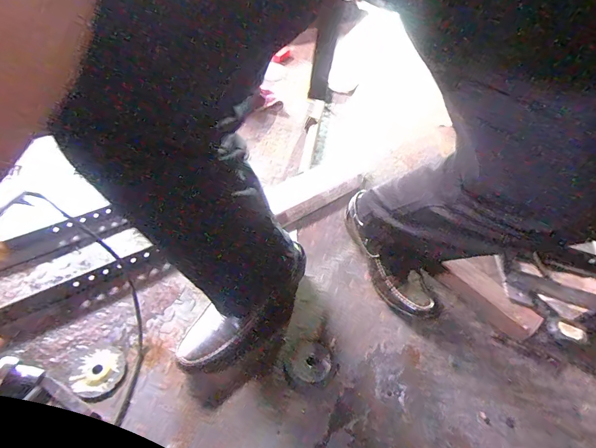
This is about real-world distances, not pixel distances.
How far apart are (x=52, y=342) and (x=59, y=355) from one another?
0.028 metres

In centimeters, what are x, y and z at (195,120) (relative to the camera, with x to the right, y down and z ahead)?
(-11.0, -11.1, 38.6)

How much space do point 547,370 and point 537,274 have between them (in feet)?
0.584

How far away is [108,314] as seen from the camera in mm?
660

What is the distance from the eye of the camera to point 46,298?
64.7 centimetres

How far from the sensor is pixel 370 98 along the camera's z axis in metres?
1.292

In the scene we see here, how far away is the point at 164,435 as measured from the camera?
533mm

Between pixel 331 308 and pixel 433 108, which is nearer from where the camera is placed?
pixel 331 308

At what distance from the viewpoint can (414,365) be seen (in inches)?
25.02

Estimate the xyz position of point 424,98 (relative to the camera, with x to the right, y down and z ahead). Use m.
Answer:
(0.453, -0.447, 1.283)

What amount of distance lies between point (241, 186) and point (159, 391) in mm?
375

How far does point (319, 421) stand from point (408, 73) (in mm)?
1171

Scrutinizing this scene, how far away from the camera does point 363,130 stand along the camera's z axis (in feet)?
4.222

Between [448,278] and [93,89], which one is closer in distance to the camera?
[93,89]

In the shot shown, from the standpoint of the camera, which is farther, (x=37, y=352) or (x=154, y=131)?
(x=37, y=352)

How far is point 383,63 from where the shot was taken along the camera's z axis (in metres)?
1.277

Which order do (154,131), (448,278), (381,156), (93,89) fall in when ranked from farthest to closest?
(381,156)
(448,278)
(154,131)
(93,89)

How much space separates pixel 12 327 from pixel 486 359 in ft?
2.735

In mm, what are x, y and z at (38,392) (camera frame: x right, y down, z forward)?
(-390, 252, 540)

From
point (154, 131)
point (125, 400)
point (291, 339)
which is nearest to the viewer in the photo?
point (154, 131)

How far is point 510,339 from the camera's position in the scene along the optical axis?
68.5 cm

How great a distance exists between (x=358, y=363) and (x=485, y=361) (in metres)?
0.238

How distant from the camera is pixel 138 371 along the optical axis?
1.945 feet
